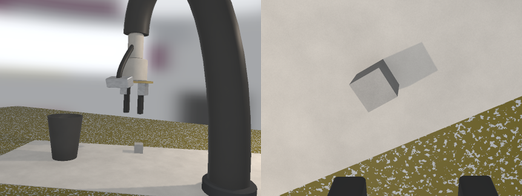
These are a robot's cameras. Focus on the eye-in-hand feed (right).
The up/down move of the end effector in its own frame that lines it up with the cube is 1.1 centimeters up.
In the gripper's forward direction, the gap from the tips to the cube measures 8.1 centimeters.
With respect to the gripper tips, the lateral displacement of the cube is 2.4 centimeters left.
